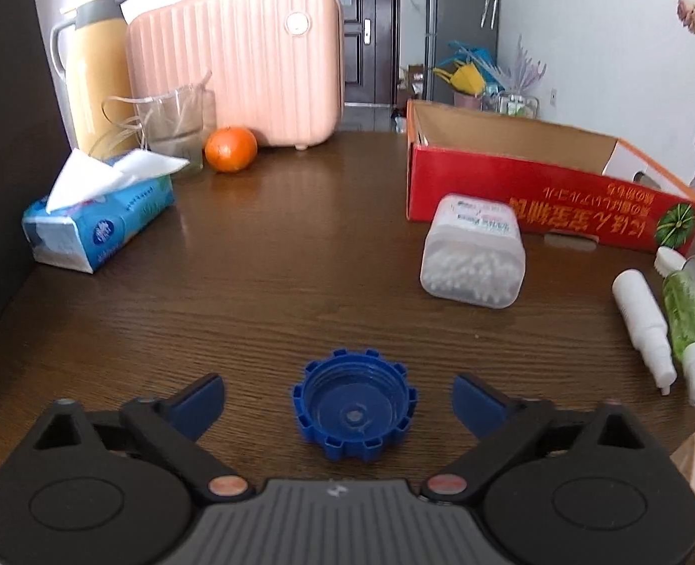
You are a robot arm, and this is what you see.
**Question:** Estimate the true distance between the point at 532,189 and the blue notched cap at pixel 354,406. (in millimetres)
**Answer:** 232 millimetres

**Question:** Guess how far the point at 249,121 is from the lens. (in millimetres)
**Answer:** 450 millimetres

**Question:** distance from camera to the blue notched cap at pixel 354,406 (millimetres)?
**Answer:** 163 millimetres

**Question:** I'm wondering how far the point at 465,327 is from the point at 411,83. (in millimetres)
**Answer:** 4037 millimetres

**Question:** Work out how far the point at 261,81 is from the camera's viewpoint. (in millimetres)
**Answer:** 415 millimetres

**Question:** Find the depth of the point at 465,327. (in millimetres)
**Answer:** 217 millimetres

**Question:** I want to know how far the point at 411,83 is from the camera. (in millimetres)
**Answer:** 3573 millimetres

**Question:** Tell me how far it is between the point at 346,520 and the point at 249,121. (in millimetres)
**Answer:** 488 millimetres

